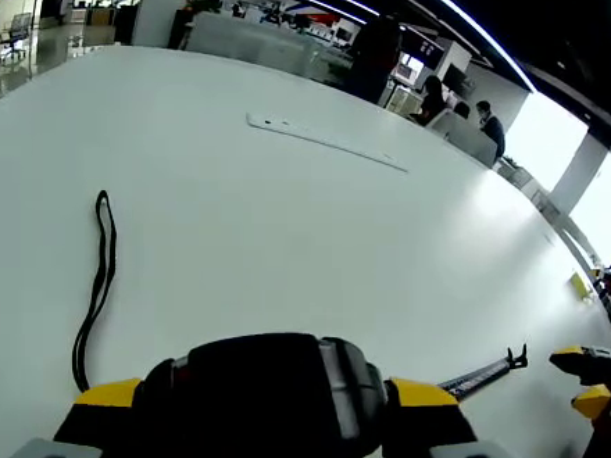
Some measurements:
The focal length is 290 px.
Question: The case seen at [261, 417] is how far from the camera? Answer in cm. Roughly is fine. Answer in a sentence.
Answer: In camera coordinates, the case seen at [261, 417] has a depth of 6 cm.

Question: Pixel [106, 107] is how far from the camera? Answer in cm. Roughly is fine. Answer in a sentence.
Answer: In camera coordinates, pixel [106, 107] has a depth of 30 cm.

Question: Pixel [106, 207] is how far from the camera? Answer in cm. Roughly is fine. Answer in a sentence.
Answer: In camera coordinates, pixel [106, 207] has a depth of 18 cm.

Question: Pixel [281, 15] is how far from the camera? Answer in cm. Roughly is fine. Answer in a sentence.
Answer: In camera coordinates, pixel [281, 15] has a depth of 466 cm.

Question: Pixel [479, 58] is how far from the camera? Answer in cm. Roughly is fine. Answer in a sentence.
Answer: In camera coordinates, pixel [479, 58] has a depth of 488 cm.

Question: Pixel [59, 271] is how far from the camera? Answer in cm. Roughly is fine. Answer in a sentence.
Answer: In camera coordinates, pixel [59, 271] has a depth of 13 cm.

